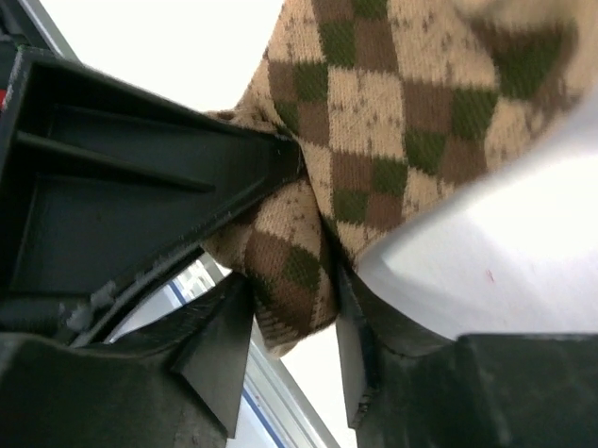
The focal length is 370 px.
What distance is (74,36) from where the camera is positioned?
9.69 inches

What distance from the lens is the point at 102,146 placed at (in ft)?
0.34

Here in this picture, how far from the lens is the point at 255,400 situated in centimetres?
29.0

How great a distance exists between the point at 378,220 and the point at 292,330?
0.05m

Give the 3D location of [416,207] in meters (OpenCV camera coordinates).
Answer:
(0.037, -0.005, 0.115)

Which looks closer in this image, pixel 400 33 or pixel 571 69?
pixel 571 69

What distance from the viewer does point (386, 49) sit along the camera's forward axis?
0.330 feet

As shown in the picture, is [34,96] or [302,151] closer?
[34,96]

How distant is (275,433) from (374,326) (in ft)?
0.83

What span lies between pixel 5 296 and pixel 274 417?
241 mm

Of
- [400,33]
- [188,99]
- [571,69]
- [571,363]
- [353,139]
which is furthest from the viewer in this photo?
[188,99]

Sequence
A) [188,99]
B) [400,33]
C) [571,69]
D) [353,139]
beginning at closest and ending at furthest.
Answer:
[571,69] → [400,33] → [353,139] → [188,99]

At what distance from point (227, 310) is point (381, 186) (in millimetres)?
60

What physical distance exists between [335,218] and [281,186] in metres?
0.02

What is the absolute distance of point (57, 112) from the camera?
10.1cm

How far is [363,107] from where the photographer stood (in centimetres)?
11.2

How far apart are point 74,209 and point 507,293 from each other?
12.1cm

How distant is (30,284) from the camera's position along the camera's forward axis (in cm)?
8.6

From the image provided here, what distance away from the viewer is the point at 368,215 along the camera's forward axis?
0.407ft

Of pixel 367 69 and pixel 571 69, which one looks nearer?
pixel 571 69

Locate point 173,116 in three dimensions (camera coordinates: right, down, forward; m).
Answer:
(-0.037, -0.032, 0.110)

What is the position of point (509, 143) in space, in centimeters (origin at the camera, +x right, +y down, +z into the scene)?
(5.2, -2.0, 8.9)

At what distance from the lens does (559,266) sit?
9.3 cm
